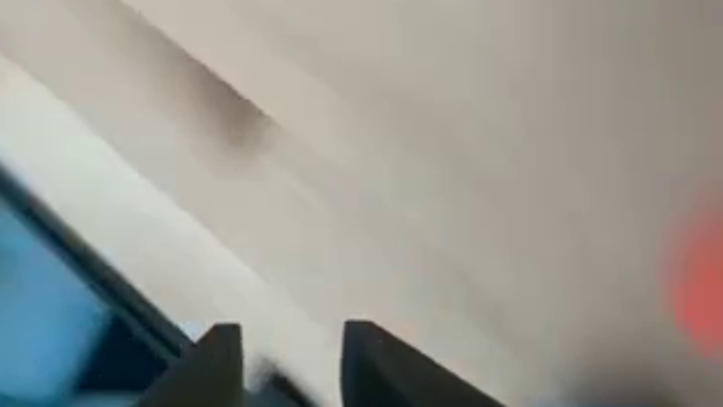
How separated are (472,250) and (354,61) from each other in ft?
0.177

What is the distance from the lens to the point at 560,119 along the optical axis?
16.7 cm

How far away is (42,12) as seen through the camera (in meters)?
0.227

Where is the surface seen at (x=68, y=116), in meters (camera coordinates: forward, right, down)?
(0.241, -0.099, -0.030)

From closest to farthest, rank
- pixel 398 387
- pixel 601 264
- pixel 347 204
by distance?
pixel 398 387
pixel 601 264
pixel 347 204

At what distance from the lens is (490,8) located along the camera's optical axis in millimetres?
164

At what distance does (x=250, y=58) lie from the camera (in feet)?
0.647

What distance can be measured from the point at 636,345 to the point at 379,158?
2.81 inches

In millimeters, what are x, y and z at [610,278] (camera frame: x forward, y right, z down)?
(176, 53, 17)

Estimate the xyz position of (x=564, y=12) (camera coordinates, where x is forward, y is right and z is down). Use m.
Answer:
(0.158, 0.039, -0.037)

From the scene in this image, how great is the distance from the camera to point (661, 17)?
15.1 centimetres

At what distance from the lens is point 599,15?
0.156m

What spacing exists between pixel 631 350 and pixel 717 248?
3.1cm

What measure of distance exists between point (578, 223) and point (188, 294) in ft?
0.425

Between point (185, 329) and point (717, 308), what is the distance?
0.523 ft

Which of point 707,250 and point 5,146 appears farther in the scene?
point 5,146

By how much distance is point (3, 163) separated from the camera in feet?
0.886

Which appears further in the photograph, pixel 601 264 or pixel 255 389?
pixel 255 389

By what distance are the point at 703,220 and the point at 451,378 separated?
0.095 m

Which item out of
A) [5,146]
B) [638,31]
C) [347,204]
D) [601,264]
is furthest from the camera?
[5,146]

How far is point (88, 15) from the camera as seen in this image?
0.715 ft

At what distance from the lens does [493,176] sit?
179 mm

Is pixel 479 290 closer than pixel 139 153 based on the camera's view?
Yes
